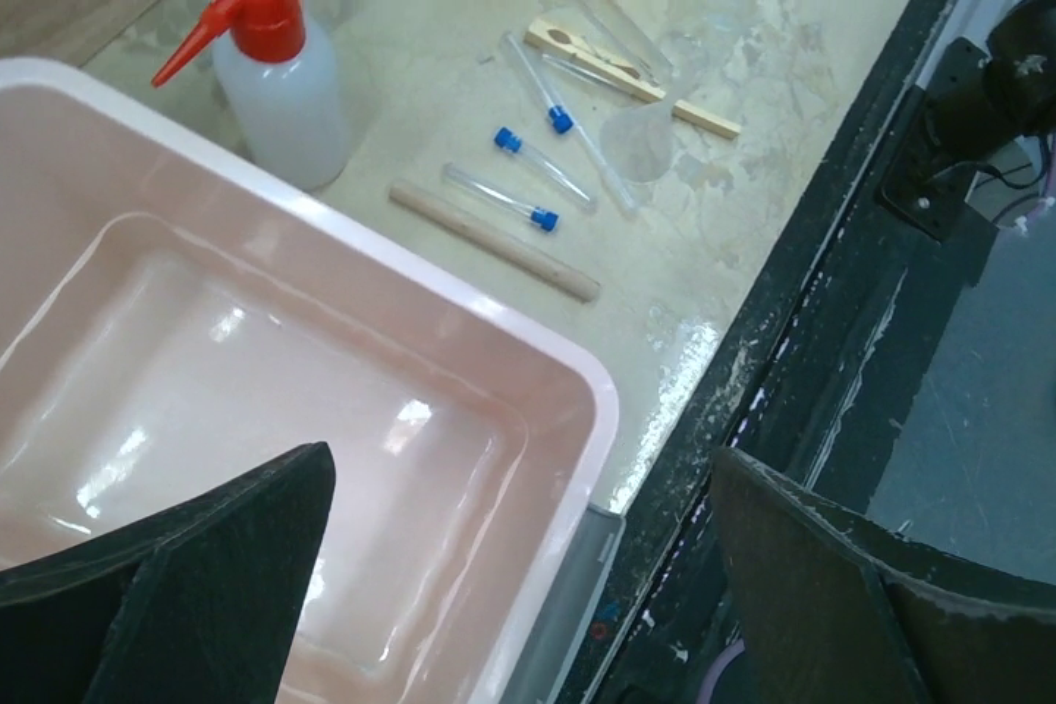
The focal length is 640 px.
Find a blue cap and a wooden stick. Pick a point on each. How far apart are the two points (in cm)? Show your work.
Blue cap: pixel (544, 219), depth ≈ 43.3 cm
Wooden stick: pixel (449, 216), depth ≈ 41.5 cm
Gap across the image ≈ 6.2 cm
Depth gap = 43.3 − 41.5 = 1.8 cm
Distance = √(gap across the image² + depth gap²) = √(6.2² + 1.8²) = 6.5 cm
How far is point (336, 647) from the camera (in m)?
0.36
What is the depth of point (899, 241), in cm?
50.7
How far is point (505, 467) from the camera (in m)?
0.38
